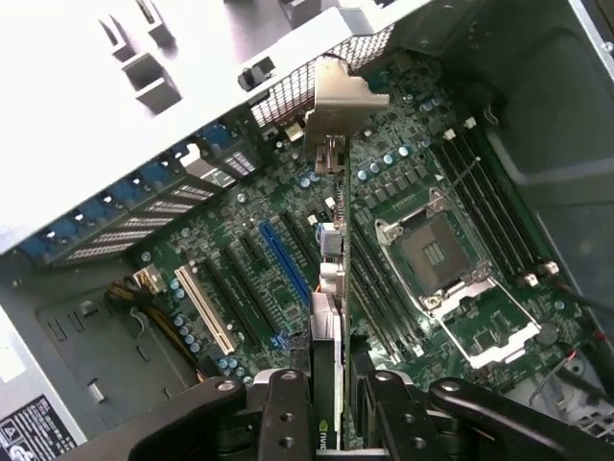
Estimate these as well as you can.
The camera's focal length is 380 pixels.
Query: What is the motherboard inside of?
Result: An open computer case
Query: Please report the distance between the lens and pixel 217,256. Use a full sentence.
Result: The range from the camera to pixel 217,256 is 33.4cm.
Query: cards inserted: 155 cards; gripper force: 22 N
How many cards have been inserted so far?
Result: 155 cards have been inserted.
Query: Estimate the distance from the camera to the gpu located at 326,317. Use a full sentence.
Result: The camera is separated from the gpu located at 326,317 by 14.4cm.
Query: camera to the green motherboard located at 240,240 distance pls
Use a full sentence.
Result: The z-distance from the camera to the green motherboard located at 240,240 is 32.5cm.
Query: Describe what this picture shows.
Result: A black gripper holds a computer card with a metal bracket above a motherboard inside an open computer case.
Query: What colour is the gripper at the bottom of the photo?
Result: Black
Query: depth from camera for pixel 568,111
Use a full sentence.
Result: Seen from the camera, pixel 568,111 lies at a depth of 23.4cm.
